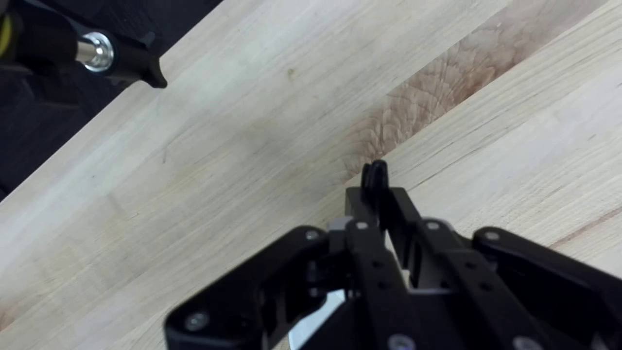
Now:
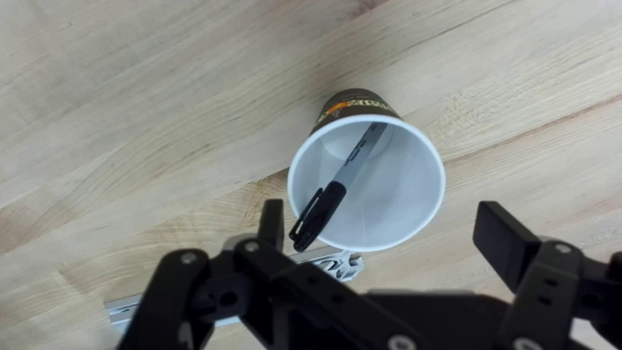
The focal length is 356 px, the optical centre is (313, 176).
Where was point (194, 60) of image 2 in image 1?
[226, 228]
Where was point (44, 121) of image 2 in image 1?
[112, 290]
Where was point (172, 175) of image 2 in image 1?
hidden
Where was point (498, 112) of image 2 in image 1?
hidden
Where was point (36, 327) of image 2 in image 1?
out of view
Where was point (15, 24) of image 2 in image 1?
[101, 218]
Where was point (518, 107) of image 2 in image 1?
hidden
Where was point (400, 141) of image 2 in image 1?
hidden
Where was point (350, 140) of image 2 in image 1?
hidden
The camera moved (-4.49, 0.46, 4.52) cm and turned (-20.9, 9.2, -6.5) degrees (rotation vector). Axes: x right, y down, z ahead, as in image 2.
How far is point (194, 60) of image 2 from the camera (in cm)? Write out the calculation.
Match in image 1: (226, 228)
Lens distortion: small
With the camera's turn undone = (226, 228) rotated by (20.9, -9.2, 6.5) degrees = (161, 81)
Shift in x = 161 − 194 = -33 px
Pixels from centre = 161 − 313 = -152 px
Depth = (focal length × move right − pixels from centre × move ahead) ÷ shift = (356 × (-4.49) − (-152) × 4.52) ÷ (-33) = (-1598.44 − (-687.04)) ÷ (-33) = -911.4 ÷ (-33) = 27.6 cm
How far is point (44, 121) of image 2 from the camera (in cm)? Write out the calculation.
Match in image 1: (112, 290)
Lens distortion: small
With the camera's turn undone = (112, 290) rotated by (20.9, -9.2, 6.5) degrees = (33, 133)
Shift in y = 133 − 121 = 12 px
Pixels from centre = 133 − 176 = -43 px
Depth = (focal length × move down − pixels from centre × move ahead) ÷ shift = (356 × 0.46 − (-43) × 4.52) ÷ 12 = (163.76 − (-194.36)) ÷ 12 = 358.12 ÷ 12 = 29.8 cm
